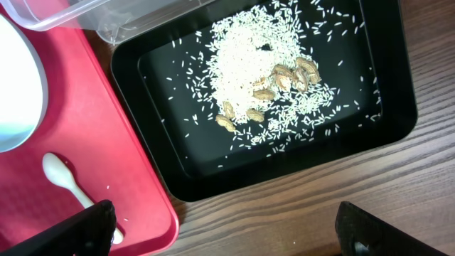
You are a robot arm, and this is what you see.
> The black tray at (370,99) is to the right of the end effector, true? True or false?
True
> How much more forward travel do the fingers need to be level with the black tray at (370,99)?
17.5 centimeters forward.
